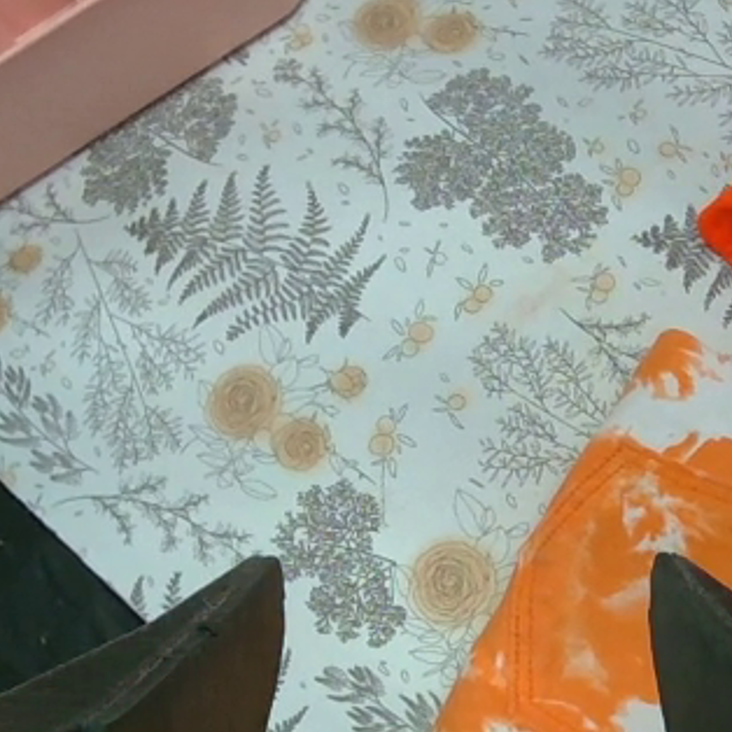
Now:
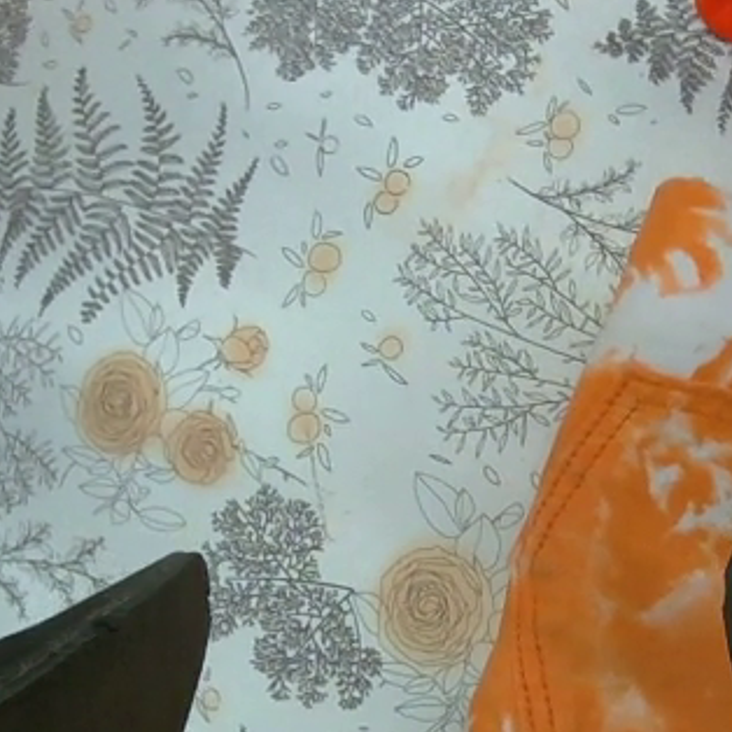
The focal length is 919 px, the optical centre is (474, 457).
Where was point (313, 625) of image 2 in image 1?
[359, 584]
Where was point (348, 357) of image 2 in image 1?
[424, 403]
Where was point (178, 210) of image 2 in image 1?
[318, 278]
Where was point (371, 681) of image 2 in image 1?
[395, 630]
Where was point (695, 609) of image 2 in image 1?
[638, 603]
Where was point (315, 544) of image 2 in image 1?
[373, 526]
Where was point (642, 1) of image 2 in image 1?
[669, 216]
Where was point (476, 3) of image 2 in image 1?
[560, 191]
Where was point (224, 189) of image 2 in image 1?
[356, 271]
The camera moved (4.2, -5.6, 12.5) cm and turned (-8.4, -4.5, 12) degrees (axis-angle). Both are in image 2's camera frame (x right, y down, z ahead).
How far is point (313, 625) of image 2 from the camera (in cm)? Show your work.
Same point in image 1: (359, 584)
Lens distortion: small
Corrected for the turn = (359, 584) rotated by (8.4, 4.5, -12) degrees = (447, 462)
Shift in y = 462 - 625 = -163 px
Pixels from centre = 462 - 457 = 5 px
Depth = (focal length · move down - pixels from centre · move ahead) / shift = (919 · (-5.6) - 5 · 12.5) / (-163) = (-5146.4 - 62.5) / (-163) = -5208.9 / (-163) = 32.0 cm
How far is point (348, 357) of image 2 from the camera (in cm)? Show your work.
Same point in image 1: (424, 403)
Lens distortion: small
Corrected for the turn = (424, 403) rotated by (8.4, 4.5, -12) degrees = (471, 271)
Shift in x = 471 - 348 = 123 px
Pixels from centre = 471 - 474 = -3 px
Depth = (focal length · move right - pixels from centre · move ahead) / shift = (919 · 4.2 - (-3) · 12.5) / 123 = (3859.8 - (-37.5)) / 123 = 3897.3 / 123 = 31.7 cm
